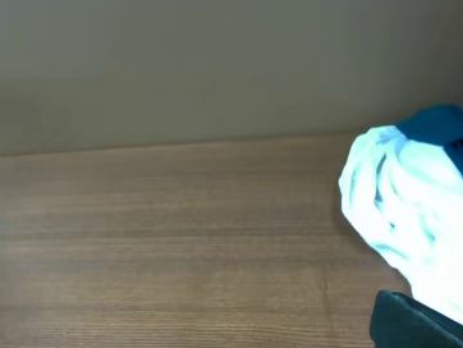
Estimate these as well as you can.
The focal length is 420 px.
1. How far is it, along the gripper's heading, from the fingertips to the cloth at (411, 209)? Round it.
0.26 m
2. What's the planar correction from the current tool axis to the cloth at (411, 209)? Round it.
Right 0.21 m, down 0.13 m
